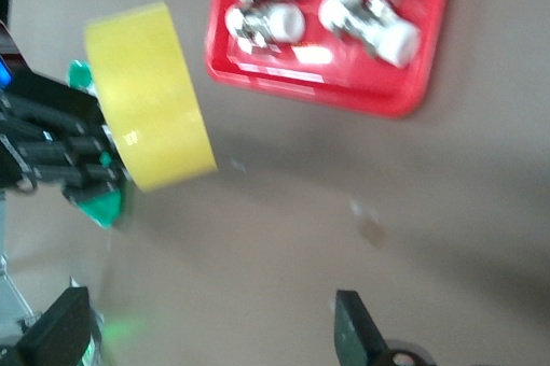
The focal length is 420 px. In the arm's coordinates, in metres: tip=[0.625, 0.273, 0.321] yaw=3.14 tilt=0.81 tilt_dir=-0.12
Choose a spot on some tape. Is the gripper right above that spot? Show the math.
Tape: pixel (151, 96)
Spot straight below the gripper: (477, 199)
Offset right in the picture ≈ -0.091 m
Offset up in the picture ≈ 0.088 m
Picture right, in the arm's axes = (cos(yaw), sin(yaw)) = (cos(3.14), sin(3.14)) = (-1.000, 0.002)
Picture up, in the arm's axes = (-sin(yaw), cos(yaw)) = (-0.002, -1.000)
Move = offset right × picture right + offset up × picture up = -0.091 × (-1.000, 0.002) + 0.088 × (-0.002, -1.000) = (0.091, -0.088) m
Goal = tip + move = (0.625, 0.273) + (0.091, -0.088) = (0.716, 0.185) m
Length of the move = √(0.091² + (-0.088)²) = 0.127 m
Lined up (within 0.02 m)? 0.127 ≥ 0.02, so no
